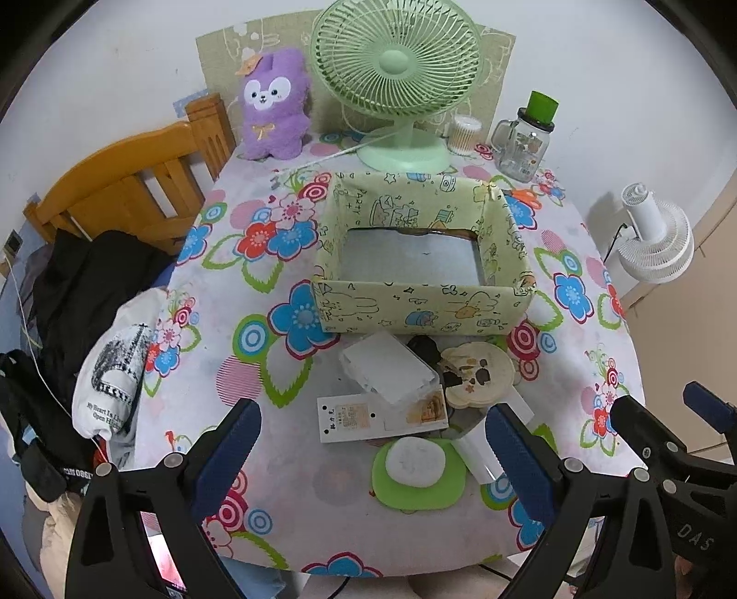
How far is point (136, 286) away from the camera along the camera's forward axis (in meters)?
0.579

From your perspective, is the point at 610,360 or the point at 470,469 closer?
the point at 470,469

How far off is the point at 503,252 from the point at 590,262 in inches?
10.22

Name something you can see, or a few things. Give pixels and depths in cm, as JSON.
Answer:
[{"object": "paper-covered box", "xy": [422, 257], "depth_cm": 34.3}]

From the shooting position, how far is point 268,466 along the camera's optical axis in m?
0.242

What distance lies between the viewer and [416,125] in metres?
0.491

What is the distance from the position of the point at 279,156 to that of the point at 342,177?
0.842 ft

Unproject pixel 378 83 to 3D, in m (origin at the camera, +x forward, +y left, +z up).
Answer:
(0.255, -0.009, 0.292)

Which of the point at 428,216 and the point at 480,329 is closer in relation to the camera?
the point at 480,329

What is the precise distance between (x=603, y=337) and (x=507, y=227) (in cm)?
23.6

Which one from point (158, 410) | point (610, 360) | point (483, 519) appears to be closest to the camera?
point (483, 519)

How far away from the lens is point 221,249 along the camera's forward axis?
0.355 metres

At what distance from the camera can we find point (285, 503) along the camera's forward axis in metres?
0.226

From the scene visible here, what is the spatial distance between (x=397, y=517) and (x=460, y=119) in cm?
62.4

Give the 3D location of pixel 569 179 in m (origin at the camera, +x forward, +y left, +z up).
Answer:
(0.563, -0.545, 0.389)

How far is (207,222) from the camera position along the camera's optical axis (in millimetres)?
379

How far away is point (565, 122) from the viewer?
414mm

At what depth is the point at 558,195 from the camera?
445 mm
